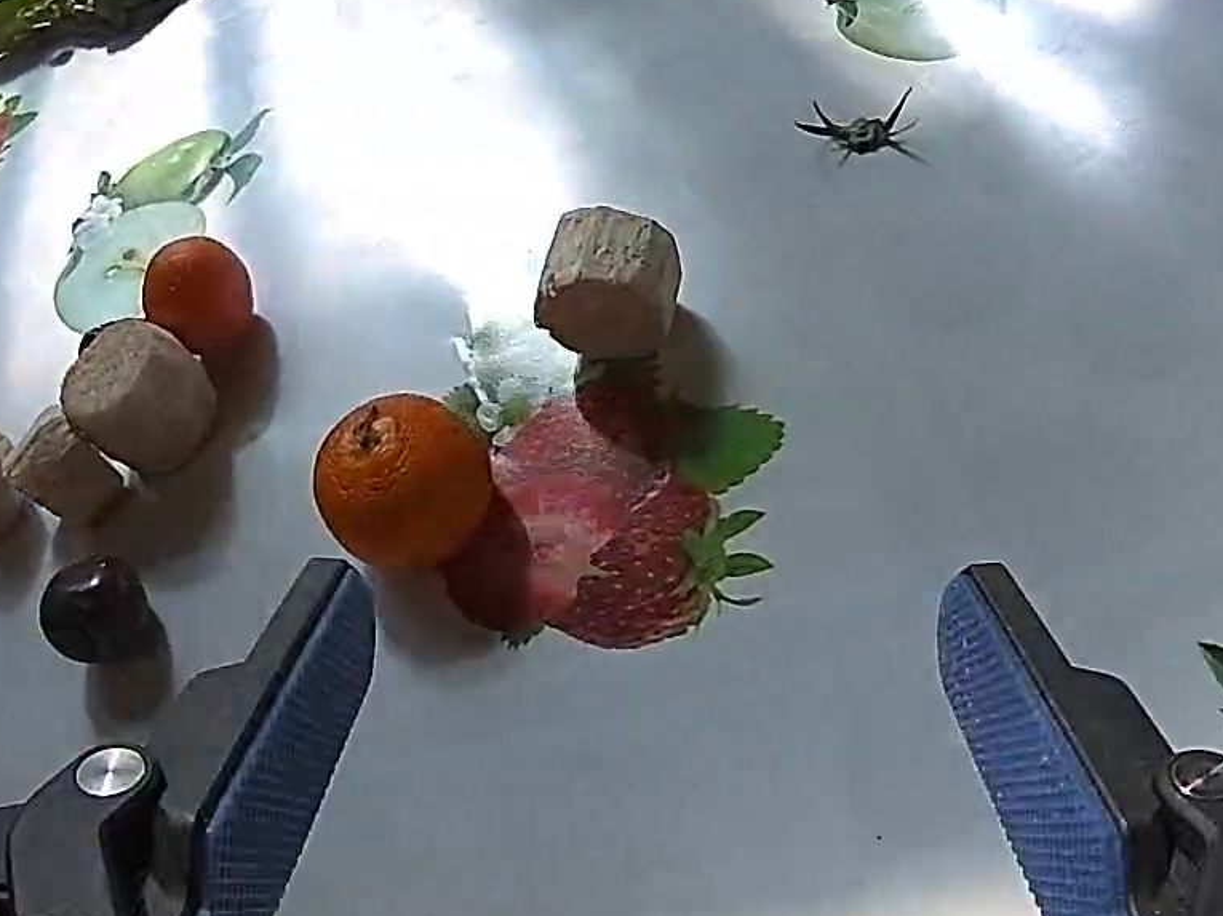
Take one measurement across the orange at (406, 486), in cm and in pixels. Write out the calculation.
Real size ≈ 3.3 cm
Opposite edges: (340, 420), (462, 542)
Apparent size = √((462 − 340)² + (542 − 420)²) = 173 px
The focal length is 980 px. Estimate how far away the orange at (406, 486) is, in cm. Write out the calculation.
Distance from the camera = focal length × real size ÷ apparent size = 980 × 3.3 ÷ 173 = 18.7 cm
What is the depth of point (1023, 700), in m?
0.09
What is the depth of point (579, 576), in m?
0.18
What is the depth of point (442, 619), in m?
0.18
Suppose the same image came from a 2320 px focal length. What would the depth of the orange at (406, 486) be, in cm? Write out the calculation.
Distance from the camera = focal length × real size ÷ apparent size = 2320 × 3.3 ÷ 173 = 44.3 cm
